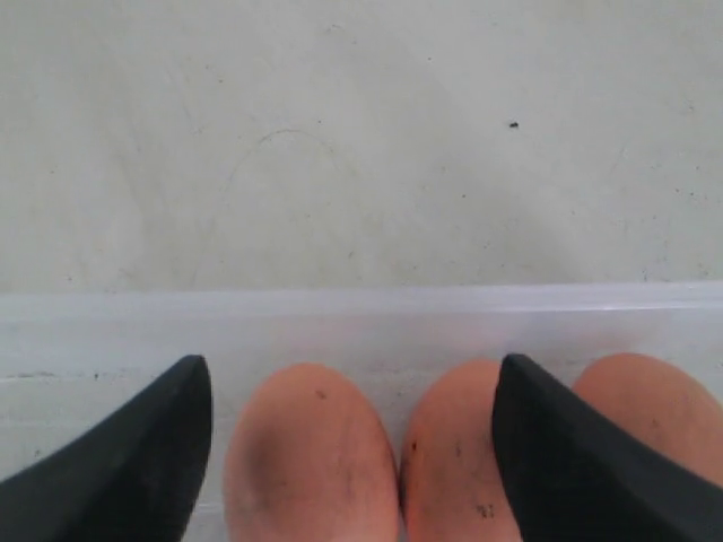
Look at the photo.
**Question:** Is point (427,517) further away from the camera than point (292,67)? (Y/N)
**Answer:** N

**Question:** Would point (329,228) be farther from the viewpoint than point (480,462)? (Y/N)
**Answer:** Y

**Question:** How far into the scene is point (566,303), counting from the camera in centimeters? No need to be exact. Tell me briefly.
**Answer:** Estimated at 18 cm.

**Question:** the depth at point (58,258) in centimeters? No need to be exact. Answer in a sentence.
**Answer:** It's about 19 cm away.

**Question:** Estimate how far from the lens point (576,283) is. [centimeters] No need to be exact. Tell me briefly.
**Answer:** About 18 cm.

